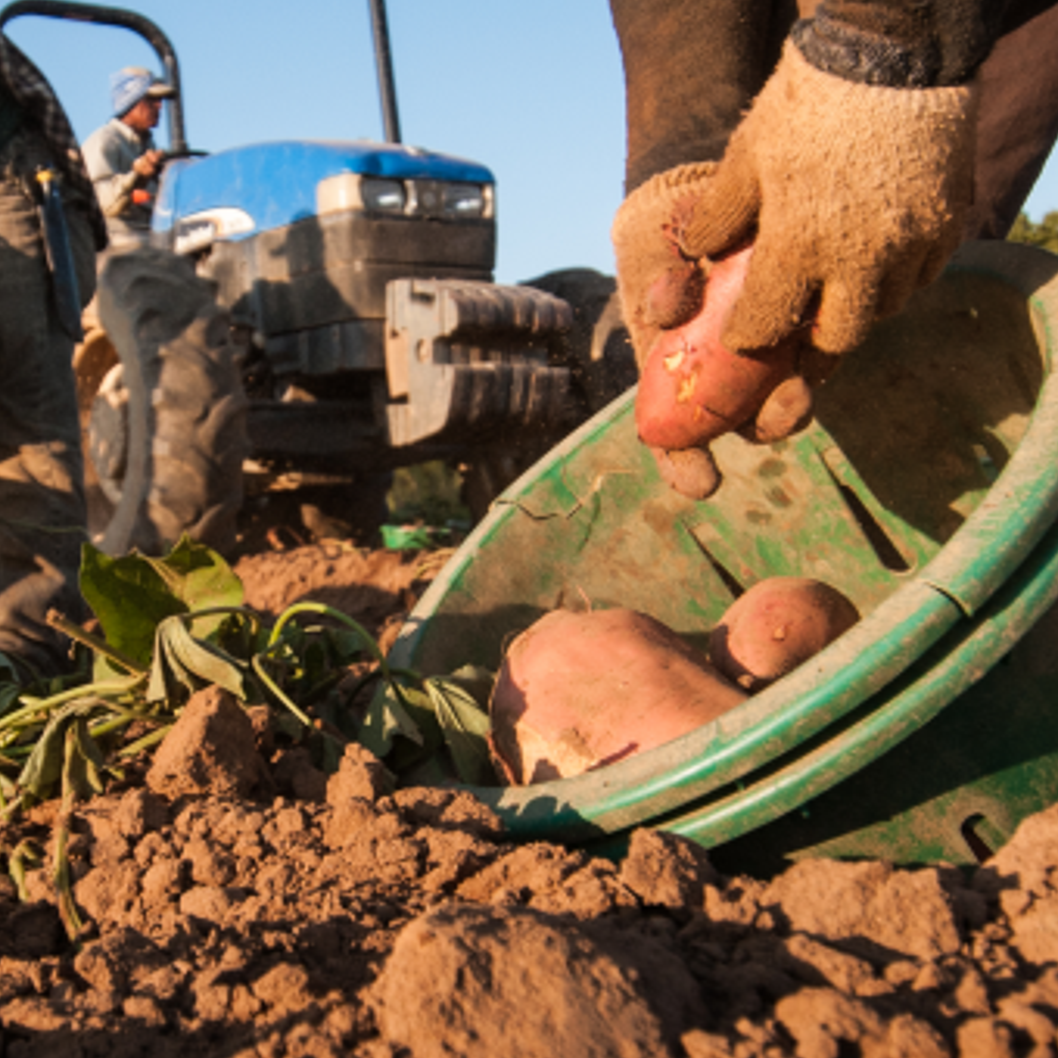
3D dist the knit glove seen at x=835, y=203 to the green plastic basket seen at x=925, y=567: 19 centimeters
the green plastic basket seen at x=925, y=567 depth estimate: 93 centimeters
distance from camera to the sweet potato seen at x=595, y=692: 106 centimeters
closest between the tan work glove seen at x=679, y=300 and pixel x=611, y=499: the tan work glove seen at x=679, y=300
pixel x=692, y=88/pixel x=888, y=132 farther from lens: pixel x=692, y=88
